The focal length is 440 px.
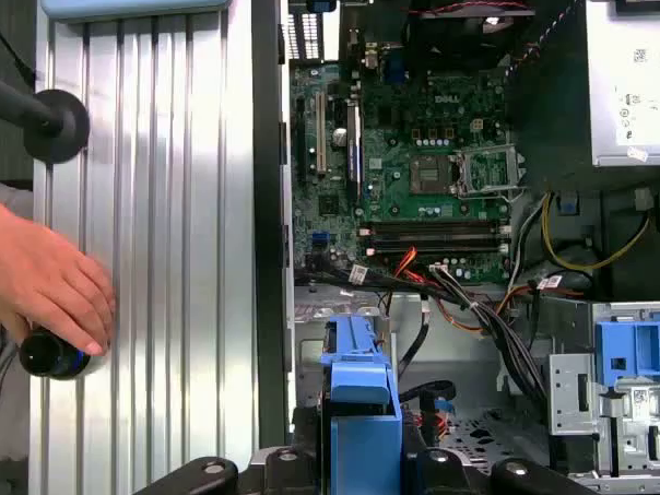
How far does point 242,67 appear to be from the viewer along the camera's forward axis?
1.630 ft

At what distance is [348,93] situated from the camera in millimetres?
472

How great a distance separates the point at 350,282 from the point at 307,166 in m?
0.143

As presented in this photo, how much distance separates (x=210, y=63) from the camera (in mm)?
496

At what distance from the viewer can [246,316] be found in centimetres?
48.0

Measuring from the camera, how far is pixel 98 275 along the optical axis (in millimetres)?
468

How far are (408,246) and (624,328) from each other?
0.676 ft

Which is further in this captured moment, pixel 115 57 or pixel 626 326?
pixel 115 57

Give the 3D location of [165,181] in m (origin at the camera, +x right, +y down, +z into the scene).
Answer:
(-0.186, -0.074, 0.490)

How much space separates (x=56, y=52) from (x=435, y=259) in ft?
1.603

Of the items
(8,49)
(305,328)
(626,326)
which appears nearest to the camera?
(626,326)

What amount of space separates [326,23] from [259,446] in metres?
0.362

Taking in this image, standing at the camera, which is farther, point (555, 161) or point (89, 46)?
point (89, 46)

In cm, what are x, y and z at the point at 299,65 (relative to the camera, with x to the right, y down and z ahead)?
(-3.3, -20.0, 47.7)

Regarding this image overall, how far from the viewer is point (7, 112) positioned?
40.6 centimetres

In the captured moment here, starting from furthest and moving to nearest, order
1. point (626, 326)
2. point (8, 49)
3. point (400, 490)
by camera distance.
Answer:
point (8, 49)
point (626, 326)
point (400, 490)

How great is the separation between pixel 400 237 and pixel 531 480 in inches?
14.46

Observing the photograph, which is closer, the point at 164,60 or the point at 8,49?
the point at 164,60

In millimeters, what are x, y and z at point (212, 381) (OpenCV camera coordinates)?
(-131, 150, 478)

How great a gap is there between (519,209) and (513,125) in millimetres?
91

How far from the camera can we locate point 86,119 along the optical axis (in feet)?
1.610

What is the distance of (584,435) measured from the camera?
1.081 feet

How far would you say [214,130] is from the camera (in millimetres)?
492
